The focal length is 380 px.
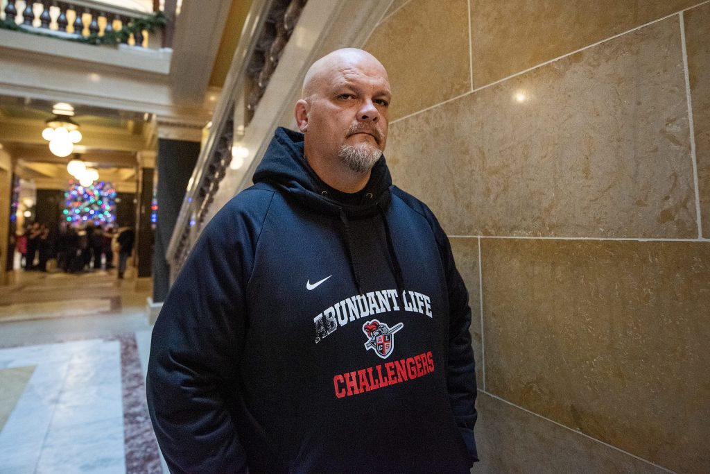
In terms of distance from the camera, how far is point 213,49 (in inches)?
195

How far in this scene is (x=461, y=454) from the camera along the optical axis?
41.8 inches

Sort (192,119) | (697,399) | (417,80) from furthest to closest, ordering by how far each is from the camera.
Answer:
(192,119) > (417,80) > (697,399)

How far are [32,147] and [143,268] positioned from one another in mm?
5443

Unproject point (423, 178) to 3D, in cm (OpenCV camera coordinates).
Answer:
(30, -25, 165)

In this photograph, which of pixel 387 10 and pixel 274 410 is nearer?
pixel 274 410

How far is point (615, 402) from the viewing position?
1.03 metres

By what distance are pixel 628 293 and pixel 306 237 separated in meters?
0.85

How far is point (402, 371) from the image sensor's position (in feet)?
3.27

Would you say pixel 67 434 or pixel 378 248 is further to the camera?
pixel 67 434

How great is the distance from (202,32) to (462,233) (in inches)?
182

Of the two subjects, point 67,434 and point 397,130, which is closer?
point 397,130

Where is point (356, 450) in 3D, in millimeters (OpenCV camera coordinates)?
(2, 504, 908)

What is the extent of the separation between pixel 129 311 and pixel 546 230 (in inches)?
282

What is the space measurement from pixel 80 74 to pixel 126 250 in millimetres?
7076

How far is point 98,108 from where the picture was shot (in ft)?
18.0

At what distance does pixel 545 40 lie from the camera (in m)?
1.20

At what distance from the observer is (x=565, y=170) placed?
3.75 feet

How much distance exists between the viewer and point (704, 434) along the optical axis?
34.4 inches

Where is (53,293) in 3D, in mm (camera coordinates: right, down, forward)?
(-6790, 1263, 8656)

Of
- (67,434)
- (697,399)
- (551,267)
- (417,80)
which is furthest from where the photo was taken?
(67,434)

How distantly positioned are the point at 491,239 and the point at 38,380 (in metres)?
4.12

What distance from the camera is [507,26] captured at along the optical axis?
1309 mm
